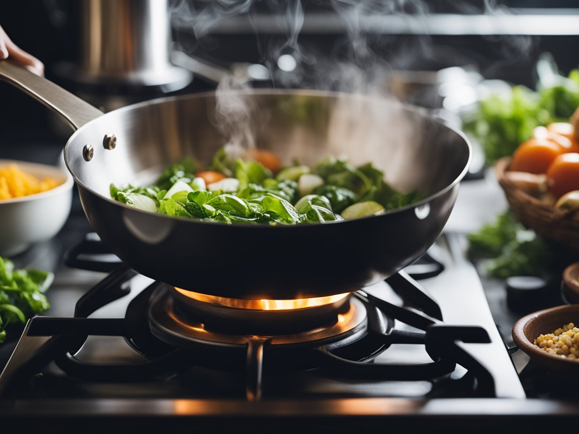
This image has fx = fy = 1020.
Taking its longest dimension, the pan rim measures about 312 millimeters.
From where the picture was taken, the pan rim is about 809 millimeters away.
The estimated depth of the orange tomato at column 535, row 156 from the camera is 815 millimeters.
